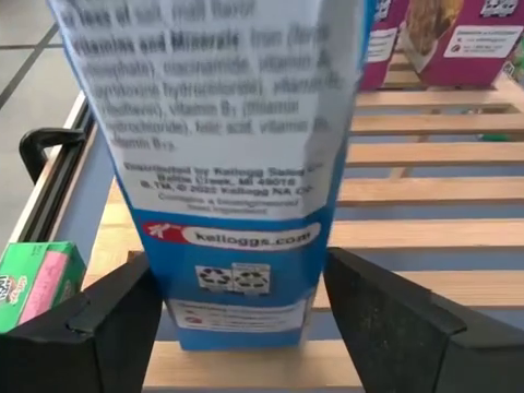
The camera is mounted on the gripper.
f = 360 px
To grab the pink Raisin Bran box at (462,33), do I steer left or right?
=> right
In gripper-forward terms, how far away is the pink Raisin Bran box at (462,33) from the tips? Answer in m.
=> 0.130 metres
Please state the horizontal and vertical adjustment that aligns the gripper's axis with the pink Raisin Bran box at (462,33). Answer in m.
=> right: 0.135 metres and up: 0.077 metres
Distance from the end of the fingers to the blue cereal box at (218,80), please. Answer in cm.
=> 7.0 centimetres
